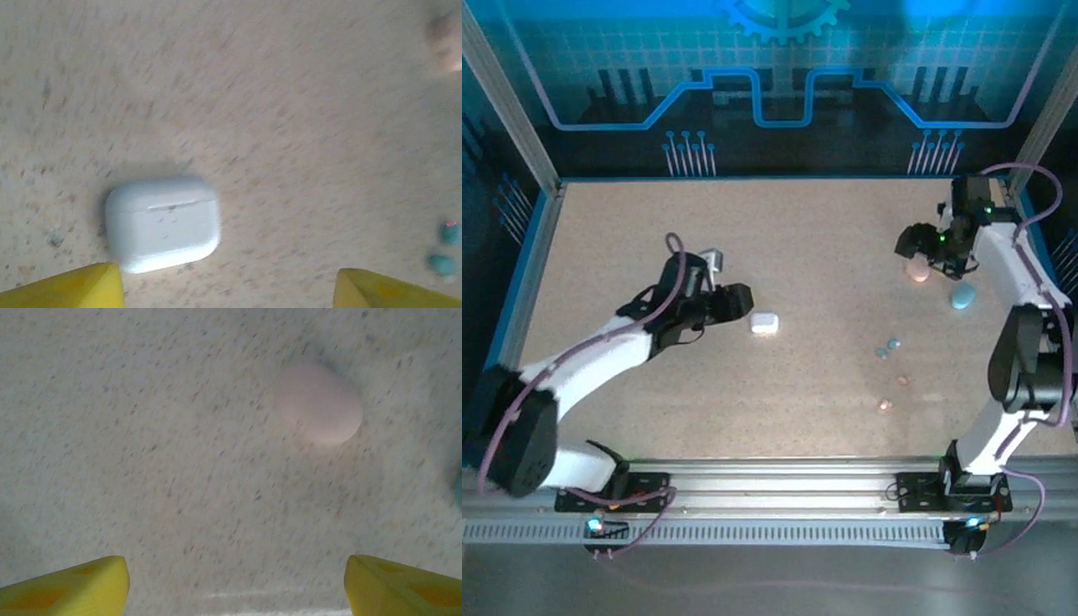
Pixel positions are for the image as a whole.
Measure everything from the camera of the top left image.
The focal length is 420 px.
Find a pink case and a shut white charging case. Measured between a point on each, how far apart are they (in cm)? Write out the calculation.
Pink case: at (456, 43), depth ≈ 40.6 cm
Shut white charging case: at (162, 224), depth ≈ 20.3 cm
Difference across the image ≈ 29.0 cm
Depth difference = 40.6 − 20.3 = 20.3 cm
Straight-line distance = √(difference across the image² + depth difference²) = √(29.0² + 20.3²) = 35.4 cm
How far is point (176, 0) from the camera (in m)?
0.26
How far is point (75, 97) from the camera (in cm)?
21.5
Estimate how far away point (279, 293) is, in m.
0.26
